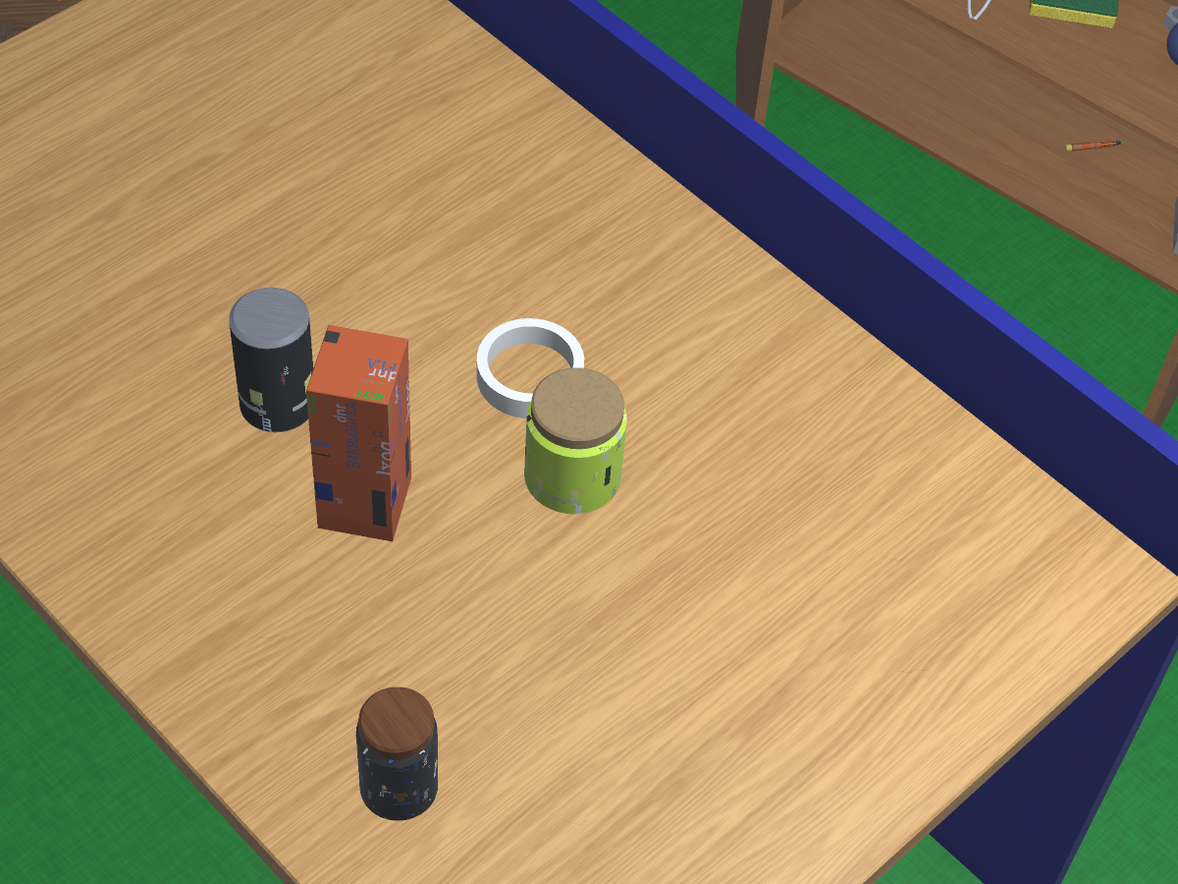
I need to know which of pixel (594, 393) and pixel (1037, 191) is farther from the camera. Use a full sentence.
Seen from the camera, of pixel (594, 393) and pixel (1037, 191) the further one is pixel (1037, 191).
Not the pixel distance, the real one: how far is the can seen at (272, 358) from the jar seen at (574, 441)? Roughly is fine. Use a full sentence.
Between the can seen at (272, 358) and the jar seen at (574, 441), the distance is 0.3 m.
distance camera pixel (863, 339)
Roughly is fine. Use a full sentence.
The range from the camera to pixel (863, 339) is 2.0 m.
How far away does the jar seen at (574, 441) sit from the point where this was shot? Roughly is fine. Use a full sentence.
In camera coordinates, the jar seen at (574, 441) has a depth of 1.8 m.
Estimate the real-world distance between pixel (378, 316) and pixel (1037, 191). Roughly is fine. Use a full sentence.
The distance of pixel (378, 316) from pixel (1037, 191) is about 1.3 m.
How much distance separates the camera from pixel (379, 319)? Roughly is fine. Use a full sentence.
Pixel (379, 319) appears at a camera distance of 2.0 m.
